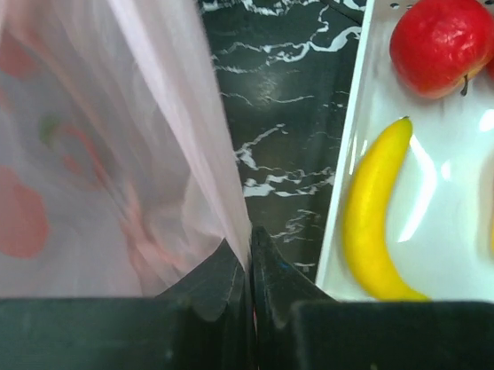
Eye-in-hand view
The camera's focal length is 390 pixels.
(1) Suppose the picture is shown in a mirror. Does the banana then appear on the left?
Solution: yes
(2) Calling sorted(objects, key=lambda o: o.y) on pixel coordinates with y pointing down, which is first, the apple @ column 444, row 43 or the banana?
Solution: the apple
